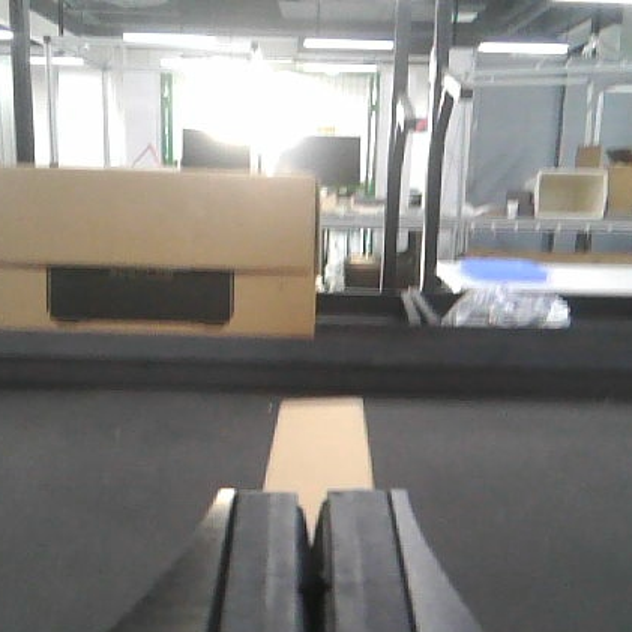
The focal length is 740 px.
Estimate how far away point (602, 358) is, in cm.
98.7
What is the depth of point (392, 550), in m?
0.097
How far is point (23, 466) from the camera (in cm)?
74.2
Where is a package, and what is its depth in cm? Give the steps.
Location: (113, 251)
Opposite edges: (134, 331), (137, 171)
Apparent span = √((137 - 134)² + (331 - 171)²) = 160 px
True span ≈ 21.2 cm
Depth = focal length · true span / apparent span = 740 · 21.2 / 160 = 98.0 cm
